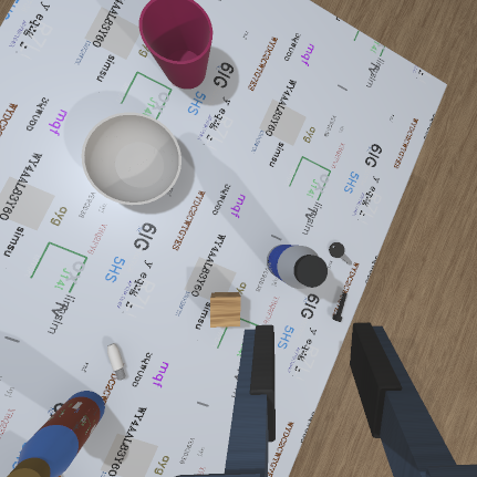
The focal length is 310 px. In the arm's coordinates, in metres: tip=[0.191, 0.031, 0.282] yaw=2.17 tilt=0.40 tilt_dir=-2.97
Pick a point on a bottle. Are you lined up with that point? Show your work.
Bottle: at (303, 268)
Going straight down, the gripper lands at: (250, 272)
Gap right in the image: about 0.037 m
Gap up in the image: about 0.017 m
Image right, in the arm's axes = (cos(yaw), sin(yaw)) = (cos(2.17), sin(2.17)) = (-0.564, 0.826)
Image up, in the arm's axes = (-sin(yaw), cos(yaw)) = (-0.826, -0.564)
Move = gap right * image right + gap up * image up = 0.037 * (-0.564, 0.826) + 0.017 * (-0.826, -0.564) = (-0.035, 0.021) m
Goal = tip + move = (0.191, 0.031) + (-0.035, 0.021) = (0.156, 0.052) m
Length of the move = sqrt((-0.035)^2 + 0.021^2) = 0.041 m
Lined up (within 0.02 m)? 0.041 >= 0.02, so no
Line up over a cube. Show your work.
Cube: at (225, 309)
Going straight down, the gripper lands at: (250, 272)
Gap right in the image: about -0.035 m
Gap up in the image: about -0.039 m
Image right, in the arm's axes = (cos(yaw), sin(yaw)) = (cos(2.17), sin(2.17)) = (-0.564, 0.826)
Image up, in the arm's axes = (-sin(yaw), cos(yaw)) = (-0.826, -0.564)
Move = gap right * image right + gap up * image up = -0.035 * (-0.564, 0.826) + (-0.039) * (-0.826, -0.564) = (0.052, -0.007) m
Goal = tip + move = (0.191, 0.031) + (0.052, -0.007) = (0.243, 0.024) m
Length of the move = sqrt(0.052^2 + (-0.007)^2) = 0.052 m
Lined up before the move (within 0.02 m)? 0.052 >= 0.02, so no
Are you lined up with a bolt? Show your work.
Bolt: at (340, 308)
Going straight down, the gripper lands at: (250, 272)
Gap right in the image: about 0.124 m
Gap up in the image: about -0.054 m
Image right, in the arm's axes = (cos(yaw), sin(yaw)) = (cos(2.17), sin(2.17)) = (-0.564, 0.826)
Image up, in the arm's axes = (-sin(yaw), cos(yaw)) = (-0.826, -0.564)
Move = gap right * image right + gap up * image up = 0.124 * (-0.564, 0.826) + (-0.054) * (-0.826, -0.564) = (-0.025, 0.133) m
Goal = tip + move = (0.191, 0.031) + (-0.025, 0.133) = (0.166, 0.164) m
Length of the move = sqrt((-0.025)^2 + 0.133^2) = 0.135 m
Lined up (within 0.02 m)? 0.135 >= 0.02, so no
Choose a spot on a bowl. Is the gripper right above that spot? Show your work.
Bowl: at (131, 158)
Going straight down, the gripper lands at: (250, 272)
Gap right in the image: about -0.147 m
Gap up in the image: about 0.150 m
Image right, in the arm's axes = (cos(yaw), sin(yaw)) = (cos(2.17), sin(2.17)) = (-0.564, 0.826)
Image up, in the arm's axes = (-sin(yaw), cos(yaw)) = (-0.826, -0.564)
Move = gap right * image right + gap up * image up = -0.147 * (-0.564, 0.826) + 0.150 * (-0.826, -0.564) = (-0.041, -0.206) m
Goal = tip + move = (0.191, 0.031) + (-0.041, -0.206) = (0.150, -0.175) m
Length of the move = sqrt((-0.041)^2 + (-0.206)^2) = 0.210 m
Lined up (within 0.02 m)? 0.210 >= 0.02, so no
